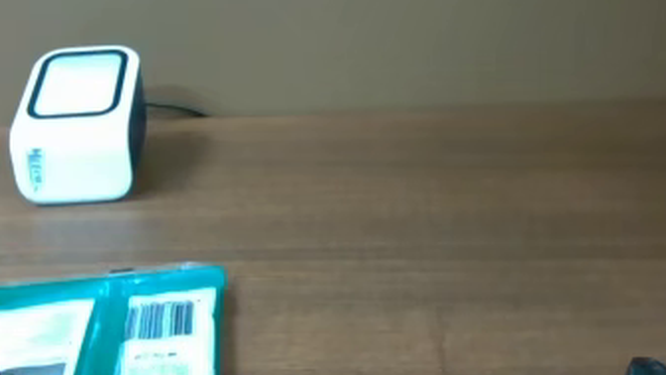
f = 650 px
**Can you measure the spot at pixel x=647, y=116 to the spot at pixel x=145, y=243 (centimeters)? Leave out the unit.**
45.9

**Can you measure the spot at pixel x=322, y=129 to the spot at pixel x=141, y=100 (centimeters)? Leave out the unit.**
16.3

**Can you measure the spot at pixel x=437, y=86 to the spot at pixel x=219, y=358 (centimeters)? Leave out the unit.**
38.0

